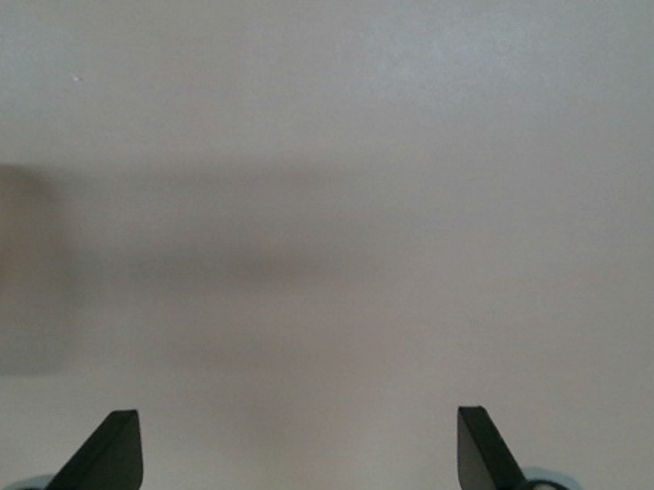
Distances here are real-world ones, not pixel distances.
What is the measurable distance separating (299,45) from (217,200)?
186mm

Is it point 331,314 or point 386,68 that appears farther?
point 331,314

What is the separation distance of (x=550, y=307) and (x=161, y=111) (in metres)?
0.474

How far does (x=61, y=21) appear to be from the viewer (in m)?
0.545

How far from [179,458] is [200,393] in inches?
3.89

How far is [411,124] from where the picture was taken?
551 millimetres

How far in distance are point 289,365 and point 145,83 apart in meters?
0.352

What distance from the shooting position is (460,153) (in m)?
0.555

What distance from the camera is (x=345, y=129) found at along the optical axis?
1.827 ft

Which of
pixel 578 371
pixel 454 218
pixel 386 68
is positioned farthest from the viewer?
pixel 578 371

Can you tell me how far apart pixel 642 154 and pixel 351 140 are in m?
0.301

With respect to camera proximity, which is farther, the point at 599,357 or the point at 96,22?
the point at 599,357

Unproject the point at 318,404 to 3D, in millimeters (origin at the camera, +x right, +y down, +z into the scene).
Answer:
(-10, 190, 648)

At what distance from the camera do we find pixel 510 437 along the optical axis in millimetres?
644

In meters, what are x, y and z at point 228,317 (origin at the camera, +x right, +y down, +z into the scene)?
(-0.113, 0.083, 0.624)

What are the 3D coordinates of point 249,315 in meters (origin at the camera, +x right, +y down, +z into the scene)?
(-0.089, 0.081, 0.622)

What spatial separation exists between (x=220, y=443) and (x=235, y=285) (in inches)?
8.27

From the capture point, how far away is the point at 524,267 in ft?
1.919

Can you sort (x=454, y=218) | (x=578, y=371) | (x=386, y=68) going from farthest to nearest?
(x=578, y=371)
(x=454, y=218)
(x=386, y=68)

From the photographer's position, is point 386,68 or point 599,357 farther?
point 599,357

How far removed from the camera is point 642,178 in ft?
1.804

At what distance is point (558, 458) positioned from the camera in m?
0.648

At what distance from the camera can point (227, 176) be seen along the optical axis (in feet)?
1.900
